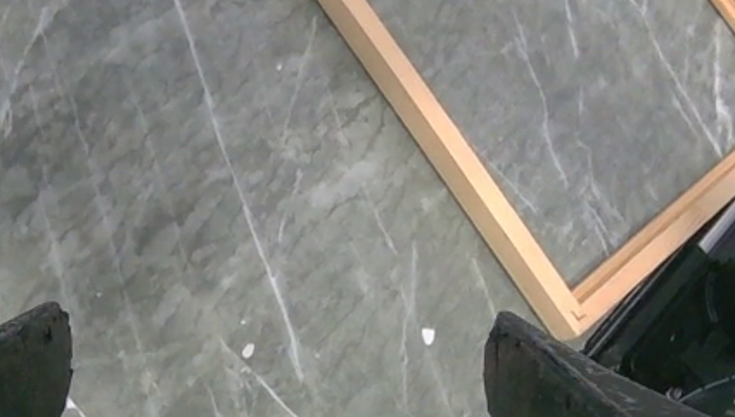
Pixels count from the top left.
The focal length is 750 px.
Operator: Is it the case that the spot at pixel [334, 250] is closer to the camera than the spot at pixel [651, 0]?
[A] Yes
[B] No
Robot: A
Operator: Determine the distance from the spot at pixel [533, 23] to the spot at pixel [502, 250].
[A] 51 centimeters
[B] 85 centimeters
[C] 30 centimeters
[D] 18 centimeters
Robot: D
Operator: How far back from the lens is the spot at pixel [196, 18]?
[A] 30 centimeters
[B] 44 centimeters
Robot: B
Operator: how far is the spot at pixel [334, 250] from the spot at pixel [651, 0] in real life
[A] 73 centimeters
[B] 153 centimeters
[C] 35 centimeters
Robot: C
